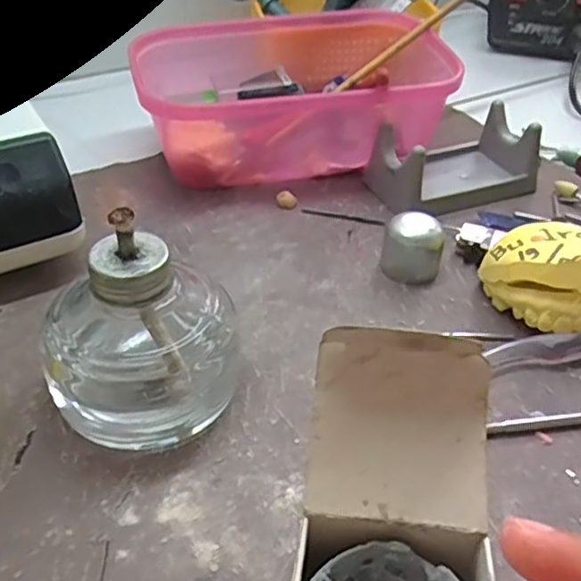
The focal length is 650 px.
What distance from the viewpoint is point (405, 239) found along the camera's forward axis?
32.0cm

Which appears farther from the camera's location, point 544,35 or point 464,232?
point 544,35

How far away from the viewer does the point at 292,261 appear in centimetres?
34.2

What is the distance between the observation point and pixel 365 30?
448mm

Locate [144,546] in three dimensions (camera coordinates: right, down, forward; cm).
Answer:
(-4.9, 8.6, 21.7)

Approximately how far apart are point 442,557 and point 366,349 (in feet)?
0.210

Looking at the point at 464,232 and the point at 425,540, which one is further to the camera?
the point at 464,232

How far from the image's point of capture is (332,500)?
18.9 centimetres

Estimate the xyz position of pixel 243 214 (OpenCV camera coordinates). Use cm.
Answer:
(-2.7, -4.4, 37.6)

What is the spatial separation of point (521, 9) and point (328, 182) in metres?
0.306

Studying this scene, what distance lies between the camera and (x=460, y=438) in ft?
0.641

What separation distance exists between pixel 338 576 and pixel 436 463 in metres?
0.044

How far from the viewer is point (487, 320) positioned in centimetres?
31.0

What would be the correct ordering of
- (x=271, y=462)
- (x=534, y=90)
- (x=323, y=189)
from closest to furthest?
(x=271, y=462) < (x=323, y=189) < (x=534, y=90)

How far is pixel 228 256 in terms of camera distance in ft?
1.131

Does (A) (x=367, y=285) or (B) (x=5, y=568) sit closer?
(B) (x=5, y=568)

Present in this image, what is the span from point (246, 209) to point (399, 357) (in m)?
0.203

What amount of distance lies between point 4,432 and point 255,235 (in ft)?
0.543

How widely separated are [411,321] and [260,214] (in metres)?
0.119

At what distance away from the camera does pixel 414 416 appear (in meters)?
0.198

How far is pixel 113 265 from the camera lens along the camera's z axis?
226mm

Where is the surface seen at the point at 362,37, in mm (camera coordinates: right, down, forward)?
(51, -178, 453)

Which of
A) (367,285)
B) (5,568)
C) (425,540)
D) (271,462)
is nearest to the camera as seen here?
(425,540)
